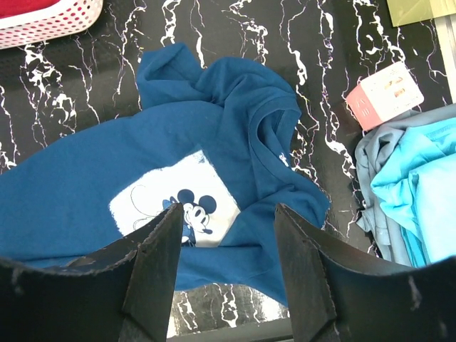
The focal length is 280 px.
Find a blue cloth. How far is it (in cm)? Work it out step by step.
Pixel: (206, 144)
Endpoints: (50, 145), (319, 190)
Apparent span = √((319 − 50)² + (190 − 145)²) = 273 px
Actual span ≈ 40.7 cm
Distance from the camera = focal length × actual span / apparent span = 280 × 40.7 / 273 = 41.7 cm
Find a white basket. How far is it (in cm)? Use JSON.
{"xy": [68, 17], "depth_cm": 37.1}
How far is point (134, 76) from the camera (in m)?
0.42
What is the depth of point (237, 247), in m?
0.39
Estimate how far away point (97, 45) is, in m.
0.43
